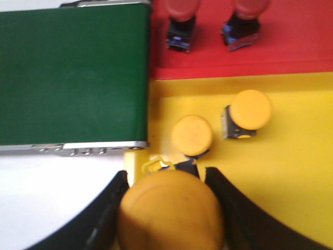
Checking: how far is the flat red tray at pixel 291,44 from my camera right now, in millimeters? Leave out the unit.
328
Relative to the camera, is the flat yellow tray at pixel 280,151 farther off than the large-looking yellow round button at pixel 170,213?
Yes
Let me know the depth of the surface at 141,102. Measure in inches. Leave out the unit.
9.9
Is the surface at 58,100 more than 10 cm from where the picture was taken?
Yes
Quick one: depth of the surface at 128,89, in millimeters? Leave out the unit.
255
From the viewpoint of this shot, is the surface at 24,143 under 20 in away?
Yes
